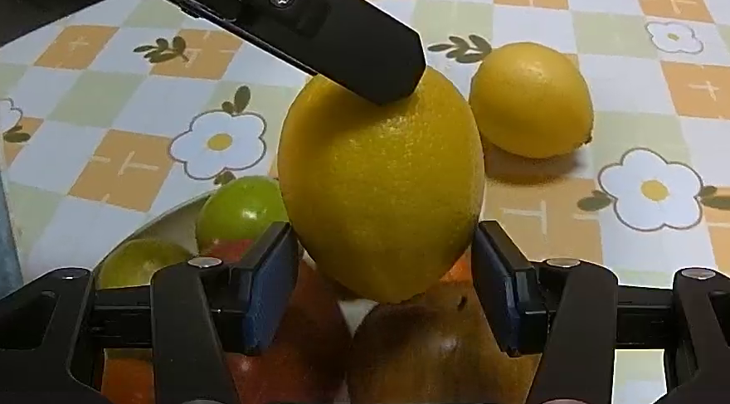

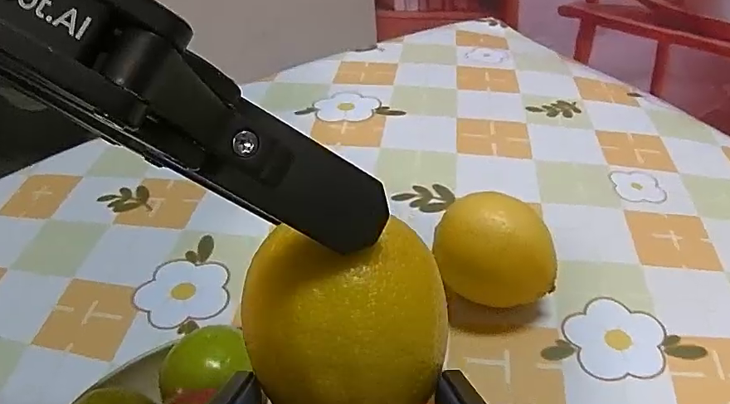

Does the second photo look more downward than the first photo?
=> no
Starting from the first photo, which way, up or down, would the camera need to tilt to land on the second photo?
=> up
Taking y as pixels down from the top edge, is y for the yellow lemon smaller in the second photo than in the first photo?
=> no
